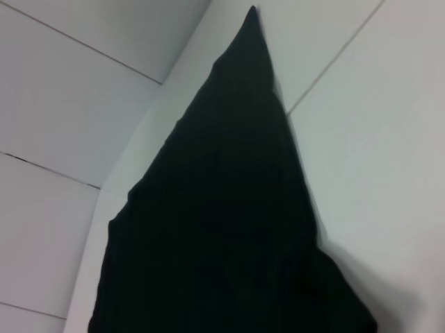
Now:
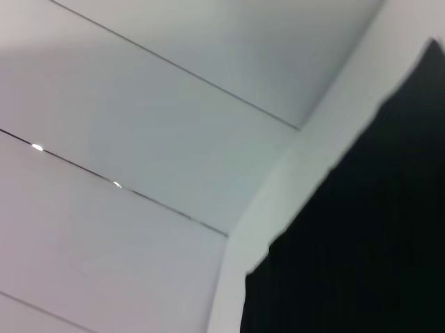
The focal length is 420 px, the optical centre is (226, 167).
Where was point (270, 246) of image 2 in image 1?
[129, 196]
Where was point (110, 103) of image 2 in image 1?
out of view
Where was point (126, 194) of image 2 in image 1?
out of view
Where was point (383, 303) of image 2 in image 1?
[194, 231]
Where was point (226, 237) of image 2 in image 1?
[98, 190]
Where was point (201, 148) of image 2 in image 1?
[63, 100]
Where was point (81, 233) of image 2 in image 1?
out of view
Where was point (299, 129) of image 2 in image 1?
[161, 84]
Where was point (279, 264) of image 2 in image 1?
[133, 210]
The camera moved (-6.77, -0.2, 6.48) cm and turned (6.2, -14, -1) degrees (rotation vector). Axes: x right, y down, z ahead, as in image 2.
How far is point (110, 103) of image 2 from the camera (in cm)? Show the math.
Match in image 1: out of view, so can't triangulate
Depth by eye ≈ 99.6 cm
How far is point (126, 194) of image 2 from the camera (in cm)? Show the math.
Match in image 1: out of view, so can't triangulate
Depth by eye ≈ 114.2 cm
